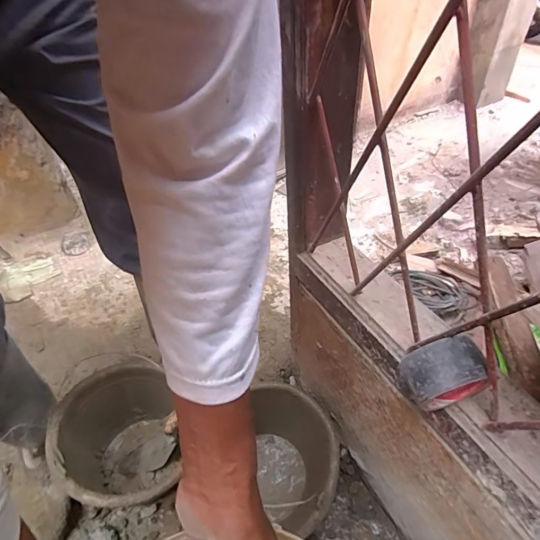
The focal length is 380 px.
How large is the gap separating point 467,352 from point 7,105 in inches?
50.17

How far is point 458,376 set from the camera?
34.8 cm

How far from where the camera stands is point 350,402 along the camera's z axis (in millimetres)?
600

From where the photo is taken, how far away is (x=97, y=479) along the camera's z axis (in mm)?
718

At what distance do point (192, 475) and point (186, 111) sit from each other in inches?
10.44

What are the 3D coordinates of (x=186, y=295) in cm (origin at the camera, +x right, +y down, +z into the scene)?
(-5.9, 1.9, 27.5)

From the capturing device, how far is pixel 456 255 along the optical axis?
3.683 feet

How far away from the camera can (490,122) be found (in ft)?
6.021

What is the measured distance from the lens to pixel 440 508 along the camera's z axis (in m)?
0.460

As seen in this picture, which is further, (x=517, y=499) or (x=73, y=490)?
(x=73, y=490)

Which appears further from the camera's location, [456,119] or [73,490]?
[456,119]

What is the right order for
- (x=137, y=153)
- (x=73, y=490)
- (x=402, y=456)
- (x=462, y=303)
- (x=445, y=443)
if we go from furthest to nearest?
(x=462, y=303) → (x=73, y=490) → (x=402, y=456) → (x=445, y=443) → (x=137, y=153)

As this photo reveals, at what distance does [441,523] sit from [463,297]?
1.846ft

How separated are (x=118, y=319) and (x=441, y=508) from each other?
854 mm

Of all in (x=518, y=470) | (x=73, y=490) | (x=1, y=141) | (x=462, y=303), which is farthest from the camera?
(x=1, y=141)

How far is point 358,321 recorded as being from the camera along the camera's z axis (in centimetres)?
49.9

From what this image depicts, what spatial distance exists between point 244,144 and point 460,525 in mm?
499

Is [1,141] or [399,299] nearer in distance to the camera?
[399,299]

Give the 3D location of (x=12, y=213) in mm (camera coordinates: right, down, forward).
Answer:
(-781, -170, 1216)

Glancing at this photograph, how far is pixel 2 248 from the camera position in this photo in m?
1.201

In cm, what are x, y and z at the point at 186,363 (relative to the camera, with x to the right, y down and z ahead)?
(-6.1, 6.9, 28.2)

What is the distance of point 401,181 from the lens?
146.1cm

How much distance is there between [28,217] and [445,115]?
1.920m
